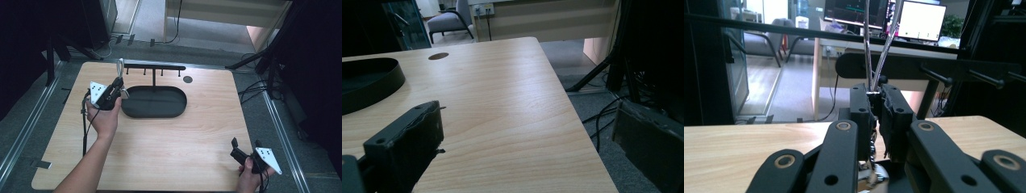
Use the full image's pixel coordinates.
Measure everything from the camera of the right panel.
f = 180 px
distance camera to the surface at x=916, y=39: 183 centimetres
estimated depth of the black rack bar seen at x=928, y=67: 19 centimetres
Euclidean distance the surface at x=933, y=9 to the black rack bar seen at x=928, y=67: 189 centimetres
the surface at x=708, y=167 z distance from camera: 25 centimetres
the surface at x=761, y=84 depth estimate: 218 centimetres
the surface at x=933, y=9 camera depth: 174 centimetres
